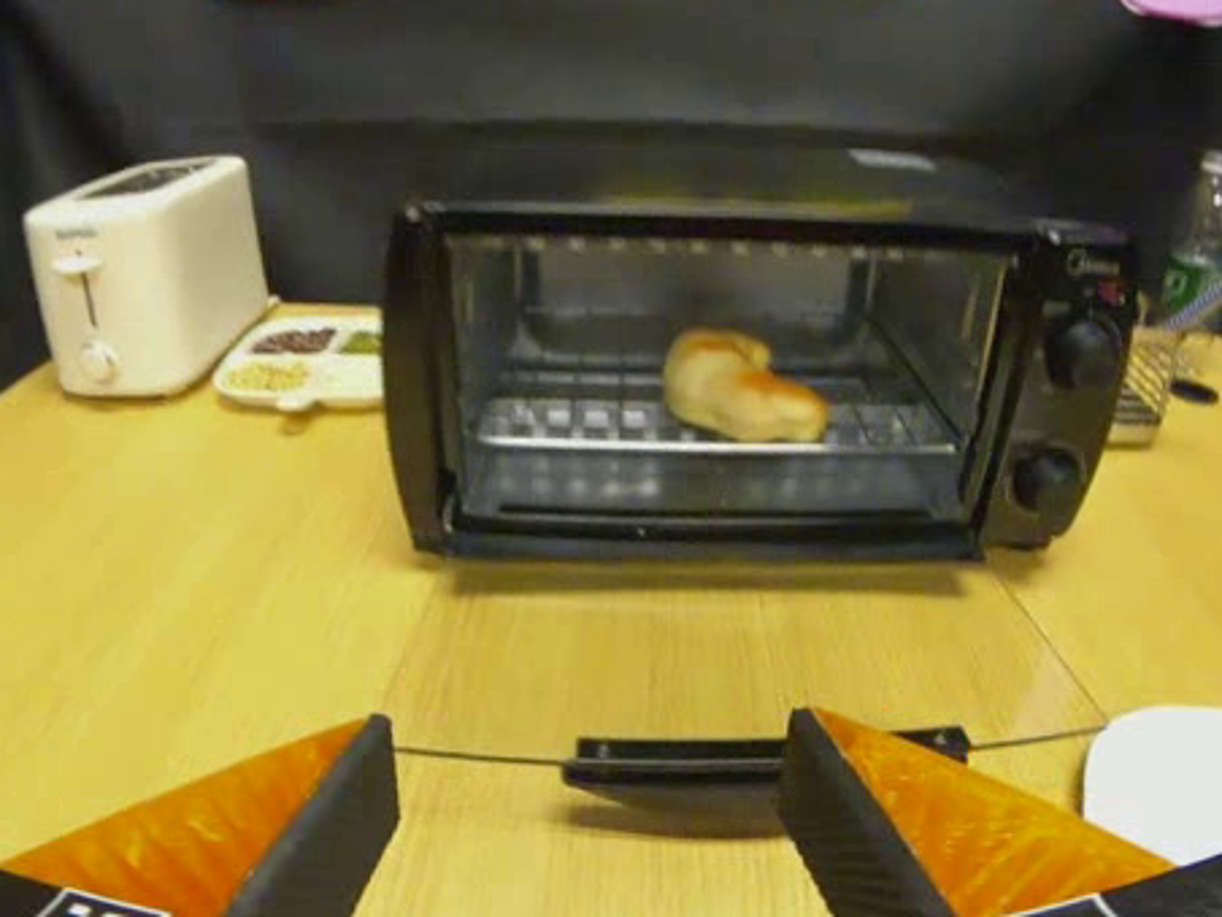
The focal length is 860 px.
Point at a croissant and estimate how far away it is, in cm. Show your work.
Location: (736, 401)
Edge pixels: (665, 362), (827, 416)
Span in pixels = √((827 - 665)² + (416 - 362)²) = 171 px
True span ≈ 7.9 cm
Distance from the camera = focal length · true span / span in pixels = 860 · 7.9 / 171 = 39.7 cm
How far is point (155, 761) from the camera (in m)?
0.255
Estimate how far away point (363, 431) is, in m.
0.511
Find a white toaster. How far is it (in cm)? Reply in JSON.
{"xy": [147, 239], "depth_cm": 49.3}
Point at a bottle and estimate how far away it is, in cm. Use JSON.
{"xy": [1180, 325], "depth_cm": 47.3}
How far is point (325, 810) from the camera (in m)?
0.107
